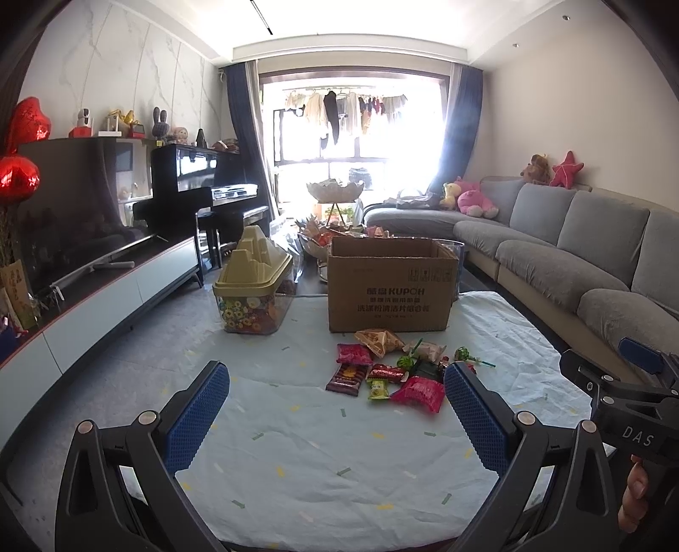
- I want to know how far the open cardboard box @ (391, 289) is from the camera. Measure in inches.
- 17.5 in
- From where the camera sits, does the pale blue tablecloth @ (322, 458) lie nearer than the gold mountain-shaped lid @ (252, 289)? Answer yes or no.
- yes
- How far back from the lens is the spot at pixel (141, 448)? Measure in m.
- 0.047 m
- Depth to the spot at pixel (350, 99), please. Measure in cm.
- 279.6 cm
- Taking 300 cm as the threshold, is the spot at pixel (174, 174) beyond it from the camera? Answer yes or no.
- no
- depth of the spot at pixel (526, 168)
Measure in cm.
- 170.3 cm
